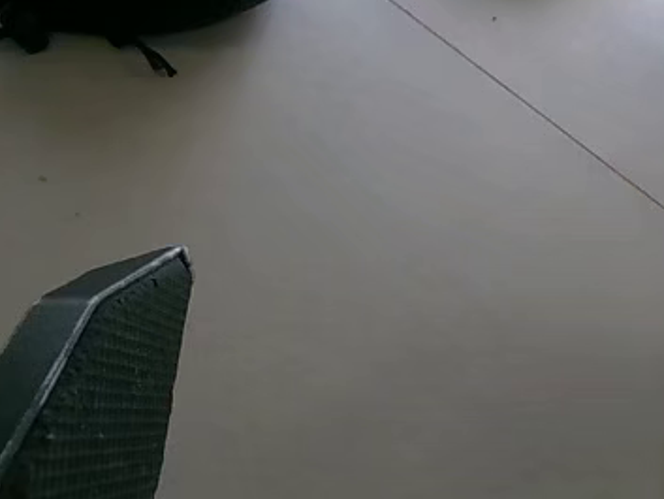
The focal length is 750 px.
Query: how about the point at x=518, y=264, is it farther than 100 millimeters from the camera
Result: yes
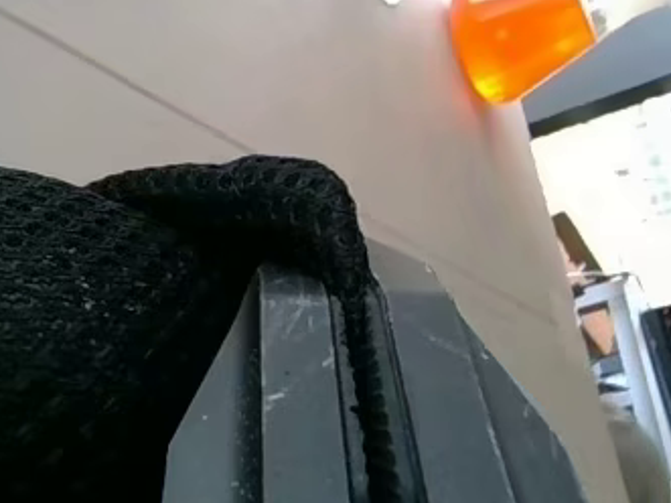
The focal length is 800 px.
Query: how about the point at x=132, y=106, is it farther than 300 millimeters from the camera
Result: no
